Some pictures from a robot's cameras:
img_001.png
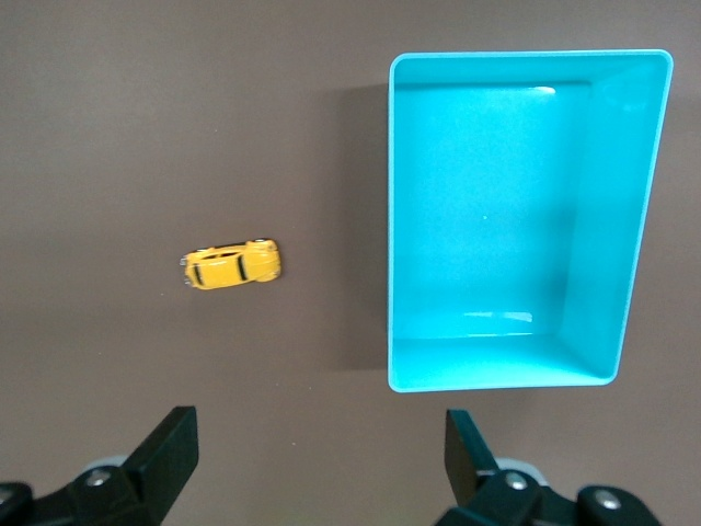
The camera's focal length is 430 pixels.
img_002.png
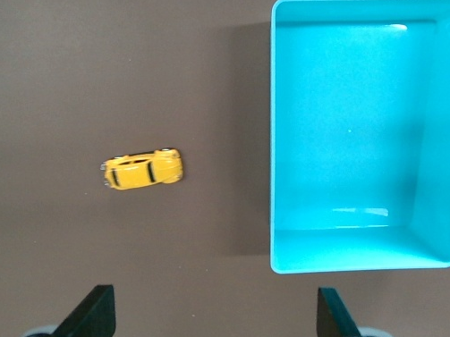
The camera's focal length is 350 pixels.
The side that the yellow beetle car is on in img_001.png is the left.
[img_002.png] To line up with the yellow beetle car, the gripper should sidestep left.
